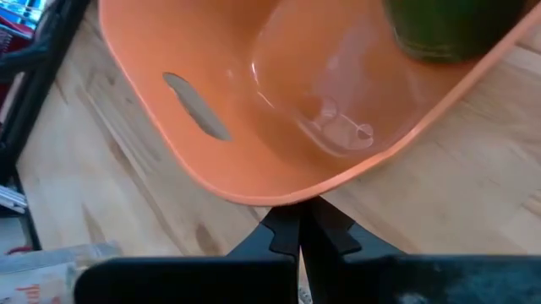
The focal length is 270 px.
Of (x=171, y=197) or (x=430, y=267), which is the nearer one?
(x=430, y=267)

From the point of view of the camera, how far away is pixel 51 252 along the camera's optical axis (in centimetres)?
26.7

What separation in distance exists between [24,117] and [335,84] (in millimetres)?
578

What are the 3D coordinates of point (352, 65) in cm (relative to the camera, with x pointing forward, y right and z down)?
(19.4, 5.4, -6.2)

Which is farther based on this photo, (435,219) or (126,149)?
(126,149)

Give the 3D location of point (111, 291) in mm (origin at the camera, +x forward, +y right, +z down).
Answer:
(35, -21, 18)

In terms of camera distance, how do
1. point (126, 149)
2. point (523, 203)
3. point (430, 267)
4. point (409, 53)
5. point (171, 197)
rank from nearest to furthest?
point (430, 267), point (523, 203), point (409, 53), point (171, 197), point (126, 149)

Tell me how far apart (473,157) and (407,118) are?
1.64 inches

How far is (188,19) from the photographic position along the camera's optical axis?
0.19 metres

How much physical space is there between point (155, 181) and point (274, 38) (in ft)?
0.64

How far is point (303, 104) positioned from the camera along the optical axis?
210 mm

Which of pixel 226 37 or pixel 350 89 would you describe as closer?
pixel 350 89

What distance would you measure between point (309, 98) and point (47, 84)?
509 mm

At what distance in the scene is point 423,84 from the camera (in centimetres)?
16.8

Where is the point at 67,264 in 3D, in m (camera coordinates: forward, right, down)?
(0.264, -0.203, 0.109)

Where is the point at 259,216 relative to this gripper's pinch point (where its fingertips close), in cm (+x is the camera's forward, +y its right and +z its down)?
(11.4, -2.4, 3.4)

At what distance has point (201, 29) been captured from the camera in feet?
0.65

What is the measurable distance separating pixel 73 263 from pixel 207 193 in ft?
0.51

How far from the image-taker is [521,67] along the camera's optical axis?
0.490 feet

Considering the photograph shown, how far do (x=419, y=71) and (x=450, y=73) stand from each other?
1.7cm

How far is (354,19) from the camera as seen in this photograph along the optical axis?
7.75 inches

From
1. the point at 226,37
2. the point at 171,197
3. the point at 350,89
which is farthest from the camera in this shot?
the point at 171,197

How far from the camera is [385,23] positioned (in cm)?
18.5

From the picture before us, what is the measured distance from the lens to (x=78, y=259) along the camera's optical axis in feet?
0.90

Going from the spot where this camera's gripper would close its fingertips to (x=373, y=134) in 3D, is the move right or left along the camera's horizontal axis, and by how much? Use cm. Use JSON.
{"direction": "right", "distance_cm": 5.3}

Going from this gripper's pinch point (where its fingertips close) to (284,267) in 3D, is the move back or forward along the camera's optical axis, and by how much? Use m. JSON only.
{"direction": "back", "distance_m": 0.075}

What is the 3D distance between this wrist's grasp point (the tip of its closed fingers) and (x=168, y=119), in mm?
67
